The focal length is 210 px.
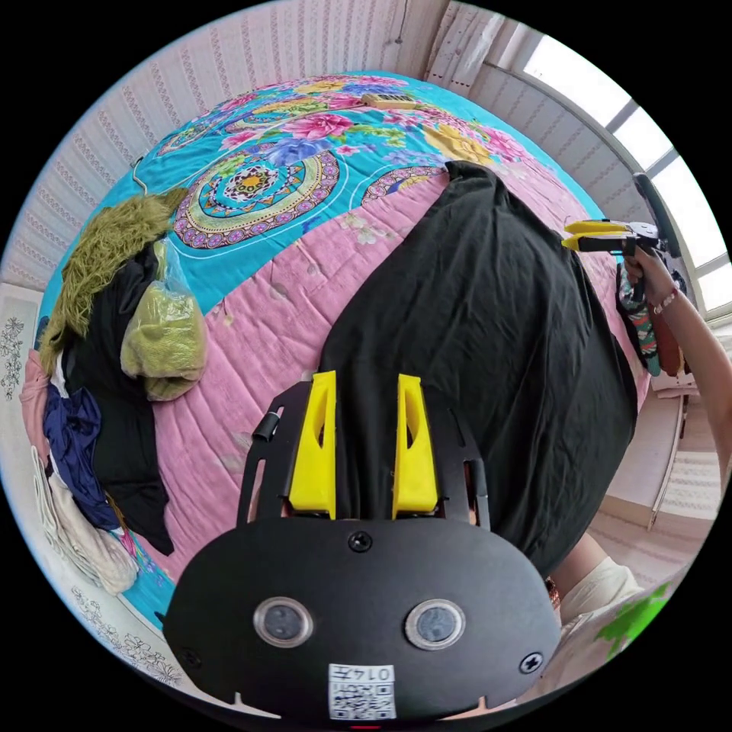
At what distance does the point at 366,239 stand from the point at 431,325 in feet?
0.545

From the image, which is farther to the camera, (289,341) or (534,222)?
(534,222)

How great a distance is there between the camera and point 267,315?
26.6 cm

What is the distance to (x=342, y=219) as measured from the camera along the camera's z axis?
292 mm

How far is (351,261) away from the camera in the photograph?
28.4 centimetres

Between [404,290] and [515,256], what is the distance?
24.9 cm

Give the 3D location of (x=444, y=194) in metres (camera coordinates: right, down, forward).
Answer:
(0.141, -0.337, 0.307)

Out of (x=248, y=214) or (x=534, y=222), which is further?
(x=534, y=222)

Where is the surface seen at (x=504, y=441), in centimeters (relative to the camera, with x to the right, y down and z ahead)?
(20.5, 10.6, 28.0)

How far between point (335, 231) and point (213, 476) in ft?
1.346

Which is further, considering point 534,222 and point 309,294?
point 534,222

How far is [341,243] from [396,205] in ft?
0.449

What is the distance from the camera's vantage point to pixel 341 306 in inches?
10.89

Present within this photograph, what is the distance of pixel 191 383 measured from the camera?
0.229m

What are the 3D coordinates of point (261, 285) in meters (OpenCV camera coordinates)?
(-0.157, -0.125, 0.268)

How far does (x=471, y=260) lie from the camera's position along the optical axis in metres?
0.299

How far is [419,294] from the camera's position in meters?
0.286

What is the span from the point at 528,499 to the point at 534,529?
85mm

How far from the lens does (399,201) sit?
0.312 m

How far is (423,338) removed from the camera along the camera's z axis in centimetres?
28.1

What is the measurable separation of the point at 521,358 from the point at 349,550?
0.356m
